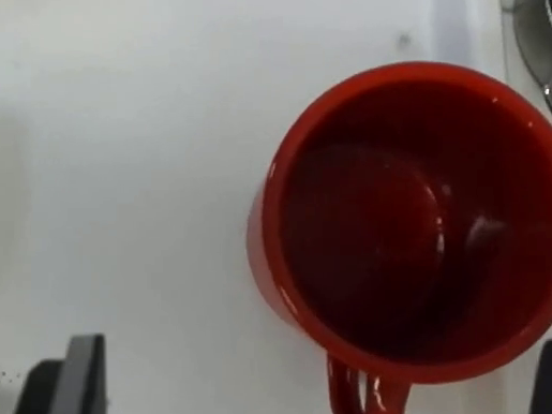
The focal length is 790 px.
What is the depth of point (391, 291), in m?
0.29
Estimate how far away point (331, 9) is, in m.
0.30
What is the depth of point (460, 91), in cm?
22.1
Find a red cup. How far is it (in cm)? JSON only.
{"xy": [420, 227], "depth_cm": 29.2}
